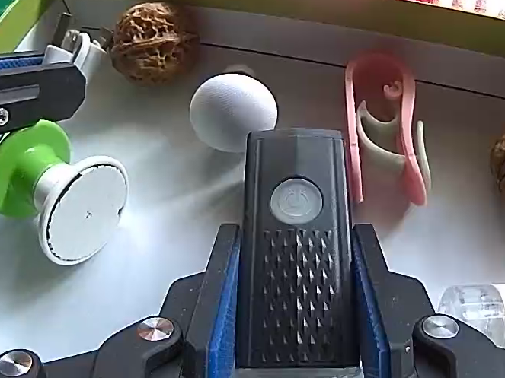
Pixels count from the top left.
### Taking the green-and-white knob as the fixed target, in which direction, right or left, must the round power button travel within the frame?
Left.

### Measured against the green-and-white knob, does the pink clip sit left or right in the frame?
Right.

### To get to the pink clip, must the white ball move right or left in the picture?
Right.

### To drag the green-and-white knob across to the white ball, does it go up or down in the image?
Up.

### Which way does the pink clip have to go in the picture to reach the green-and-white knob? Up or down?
Down.

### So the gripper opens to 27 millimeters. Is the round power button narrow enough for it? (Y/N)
Y.

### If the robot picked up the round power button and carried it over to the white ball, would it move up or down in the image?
Up.

